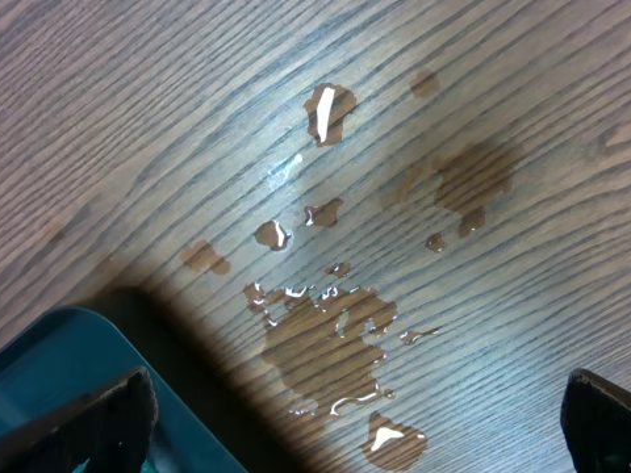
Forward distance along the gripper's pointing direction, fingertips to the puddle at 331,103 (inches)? Around 5.8 in to go.
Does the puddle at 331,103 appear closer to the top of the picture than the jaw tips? Yes.
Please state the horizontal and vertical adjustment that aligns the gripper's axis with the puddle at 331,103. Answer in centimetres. Move 1.3 cm left and 4.3 cm up.
